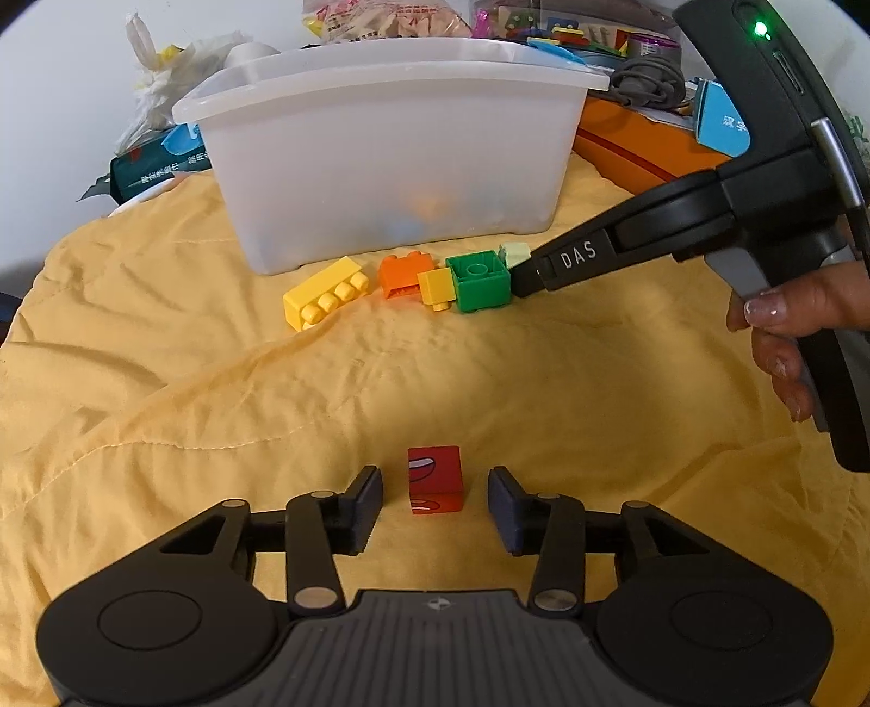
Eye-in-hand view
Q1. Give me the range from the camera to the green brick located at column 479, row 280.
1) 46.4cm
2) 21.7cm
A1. 2) 21.7cm

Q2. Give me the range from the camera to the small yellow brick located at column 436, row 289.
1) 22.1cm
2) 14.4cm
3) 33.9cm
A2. 1) 22.1cm

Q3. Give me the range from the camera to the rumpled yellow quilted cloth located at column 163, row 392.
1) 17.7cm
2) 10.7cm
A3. 1) 17.7cm

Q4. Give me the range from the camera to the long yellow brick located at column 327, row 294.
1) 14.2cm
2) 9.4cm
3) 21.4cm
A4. 3) 21.4cm

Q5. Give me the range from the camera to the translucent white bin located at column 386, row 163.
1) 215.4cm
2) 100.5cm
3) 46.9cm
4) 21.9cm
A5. 4) 21.9cm

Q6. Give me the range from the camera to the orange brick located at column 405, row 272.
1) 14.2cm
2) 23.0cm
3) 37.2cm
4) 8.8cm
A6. 2) 23.0cm

